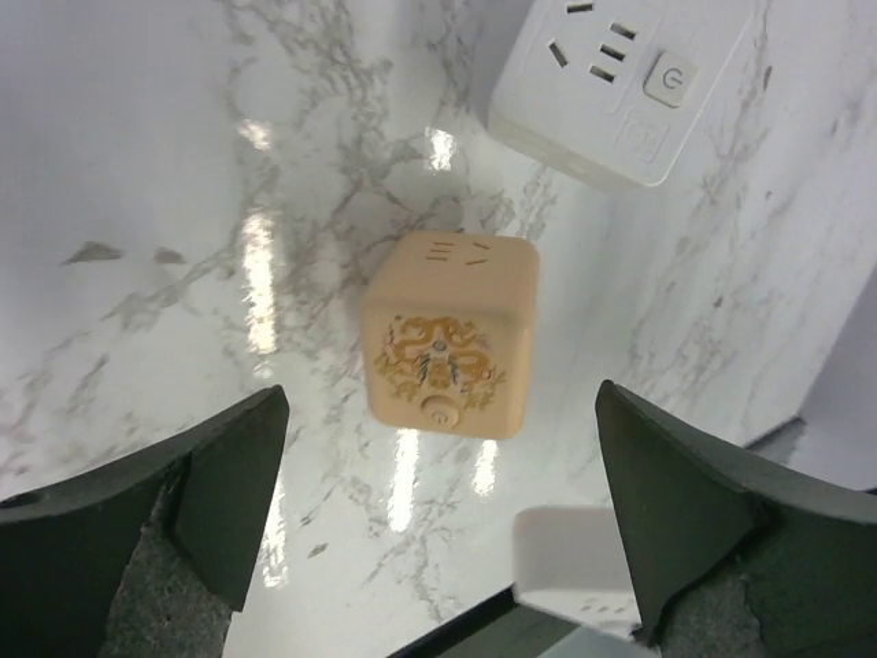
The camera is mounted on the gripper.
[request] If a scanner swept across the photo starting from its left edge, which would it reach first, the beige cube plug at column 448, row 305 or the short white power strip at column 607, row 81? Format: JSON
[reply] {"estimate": "the beige cube plug"}
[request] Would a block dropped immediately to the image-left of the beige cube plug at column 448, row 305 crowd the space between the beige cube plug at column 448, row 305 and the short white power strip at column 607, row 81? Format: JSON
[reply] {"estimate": "no"}
